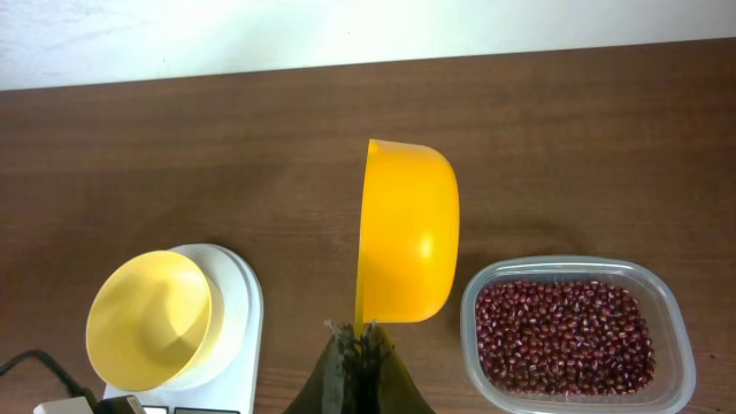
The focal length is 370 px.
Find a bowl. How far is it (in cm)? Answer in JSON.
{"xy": [662, 397], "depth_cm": 26.7}
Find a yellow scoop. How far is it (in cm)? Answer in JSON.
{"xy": [409, 213], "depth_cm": 10.6}
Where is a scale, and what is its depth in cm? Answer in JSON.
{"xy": [219, 390], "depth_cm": 35.3}
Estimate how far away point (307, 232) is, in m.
0.427
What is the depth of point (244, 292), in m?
0.371
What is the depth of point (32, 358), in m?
0.415
